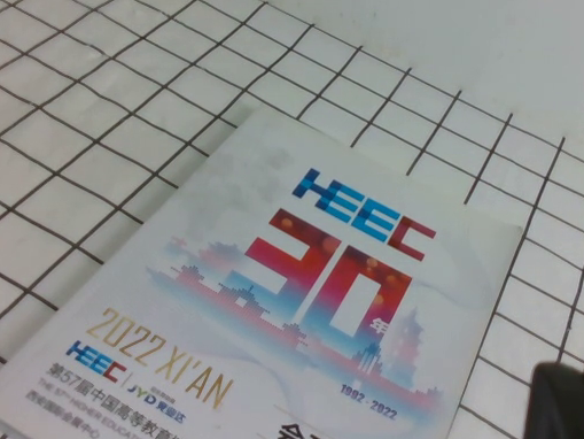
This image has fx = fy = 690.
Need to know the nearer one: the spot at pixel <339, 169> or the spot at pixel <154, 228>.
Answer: spot at pixel <154, 228>
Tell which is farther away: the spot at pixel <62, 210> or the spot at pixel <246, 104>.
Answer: spot at pixel <246, 104>
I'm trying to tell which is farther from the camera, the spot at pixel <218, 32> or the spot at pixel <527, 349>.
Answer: spot at pixel <218, 32>
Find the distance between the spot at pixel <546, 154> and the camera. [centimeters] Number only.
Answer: 60.3
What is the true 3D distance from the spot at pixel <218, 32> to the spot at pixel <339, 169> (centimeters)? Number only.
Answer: 18.9
